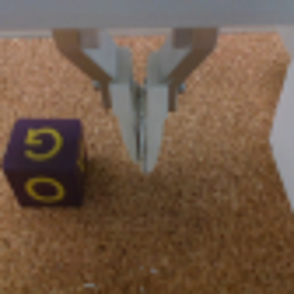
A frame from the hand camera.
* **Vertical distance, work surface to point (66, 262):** 0.0 in.
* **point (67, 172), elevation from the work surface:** 1.2 in.
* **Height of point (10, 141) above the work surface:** 1.4 in.
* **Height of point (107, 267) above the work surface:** 0.0 in.
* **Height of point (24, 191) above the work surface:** 0.6 in.
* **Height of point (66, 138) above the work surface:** 1.3 in.
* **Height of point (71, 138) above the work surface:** 1.3 in.
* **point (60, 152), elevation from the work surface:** 1.3 in.
